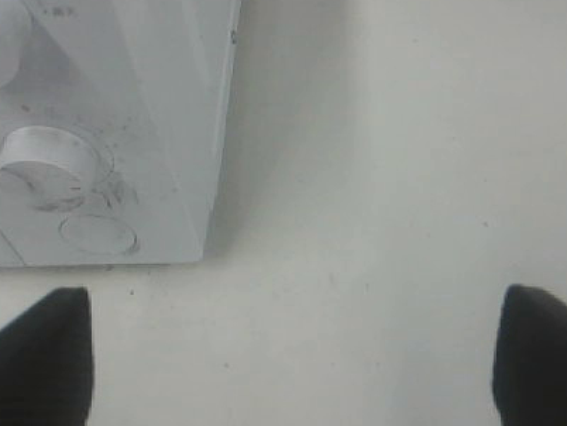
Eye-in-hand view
(1) How far away does pixel (271, 109) sit from the point where this was shot?
Solution: The distance between the camera and pixel (271, 109) comes out to 44.4 centimetres.
(2) Now find how far pixel (380, 320) is from pixel (508, 177).
Solution: The estimated distance from pixel (380, 320) to pixel (508, 177) is 11.8 centimetres.
(3) Camera distance of pixel (508, 177)?
Solution: The distance between the camera and pixel (508, 177) comes out to 40.2 centimetres.
